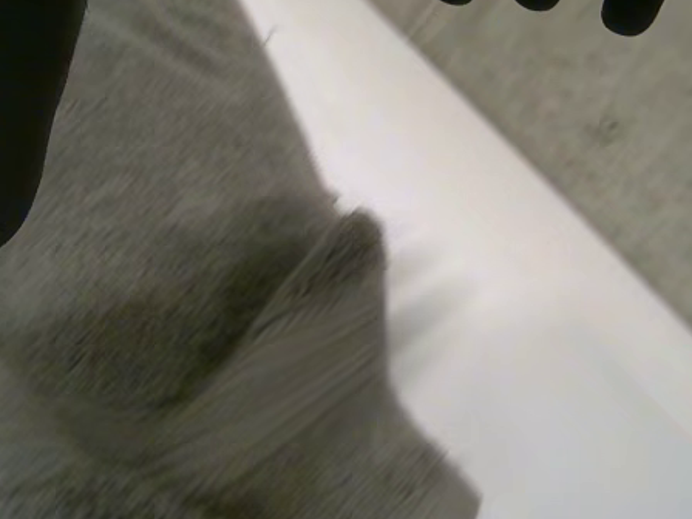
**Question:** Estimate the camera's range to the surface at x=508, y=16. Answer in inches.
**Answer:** 21.7 in

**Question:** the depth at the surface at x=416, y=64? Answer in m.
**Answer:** 0.580 m

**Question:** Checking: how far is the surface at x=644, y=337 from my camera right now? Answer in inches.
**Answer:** 17.4 in

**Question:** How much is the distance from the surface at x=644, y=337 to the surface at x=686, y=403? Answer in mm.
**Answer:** 54 mm

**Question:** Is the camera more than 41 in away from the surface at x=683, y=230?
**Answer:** no

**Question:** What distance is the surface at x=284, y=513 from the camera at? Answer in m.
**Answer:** 0.181 m

